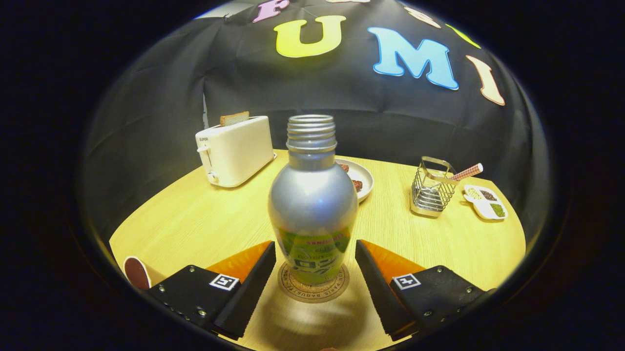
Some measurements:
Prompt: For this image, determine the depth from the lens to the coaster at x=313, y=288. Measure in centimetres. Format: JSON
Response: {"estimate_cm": 13.9}

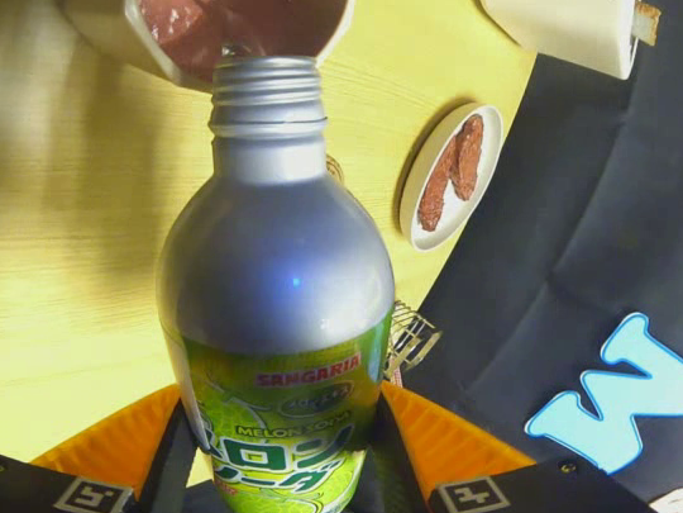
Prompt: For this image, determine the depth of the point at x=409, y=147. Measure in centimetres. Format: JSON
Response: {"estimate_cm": 40.6}

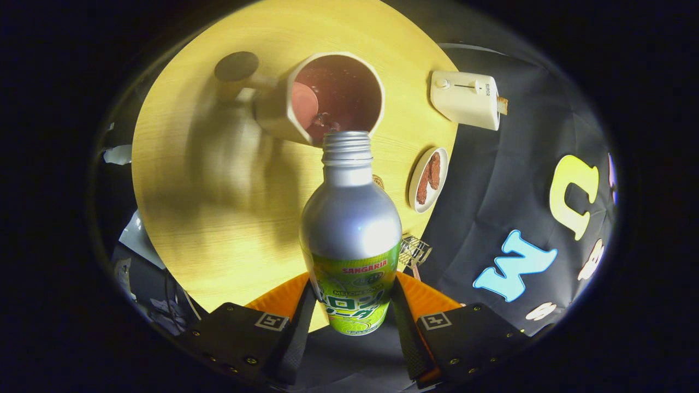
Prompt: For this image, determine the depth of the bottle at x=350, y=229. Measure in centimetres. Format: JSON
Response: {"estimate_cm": 8.3}

